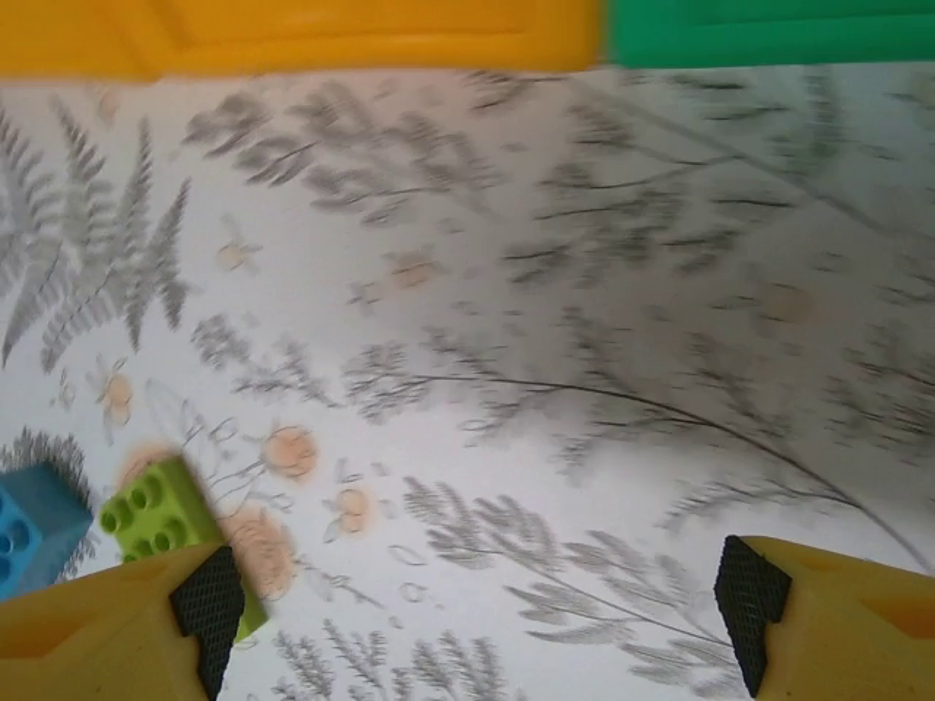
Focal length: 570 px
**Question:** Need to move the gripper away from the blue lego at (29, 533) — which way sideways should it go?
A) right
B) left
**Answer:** A) right

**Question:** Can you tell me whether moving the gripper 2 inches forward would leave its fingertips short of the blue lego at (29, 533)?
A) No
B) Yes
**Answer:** B) Yes

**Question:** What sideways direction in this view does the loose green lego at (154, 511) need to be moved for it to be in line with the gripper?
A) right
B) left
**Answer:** A) right

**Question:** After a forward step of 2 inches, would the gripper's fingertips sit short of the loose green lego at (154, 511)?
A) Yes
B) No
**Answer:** A) Yes

